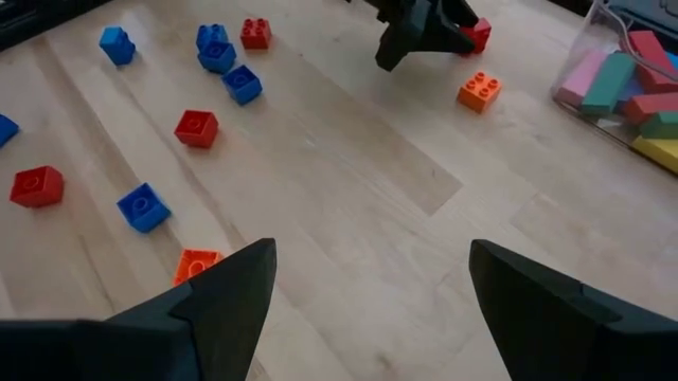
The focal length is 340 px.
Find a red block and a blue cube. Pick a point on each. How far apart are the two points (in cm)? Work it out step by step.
Red block: at (38, 183), depth ≈ 33.2 cm
Blue cube: at (117, 43), depth ≈ 42.0 cm
Offset across the image ≈ 17.6 cm
Depth offset = 42.0 − 33.2 = 8.8 cm
Distance = √(offset across the image² + depth offset²) = √(17.6² + 8.8²) = 19.7 cm
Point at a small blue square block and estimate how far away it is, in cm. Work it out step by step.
Location: (144, 211)
Edge pixels: (130, 193), (156, 225)
Apparent span = √((156 − 130)² + (225 − 193)²) = 41 px
Physical span ≈ 3.9 cm
Depth = focal length × physical span ÷ apparent span = 340 × 3.9 ÷ 41 = 32.3 cm
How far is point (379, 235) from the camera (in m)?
0.308
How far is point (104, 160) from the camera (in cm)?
36.9
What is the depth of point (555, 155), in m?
0.337
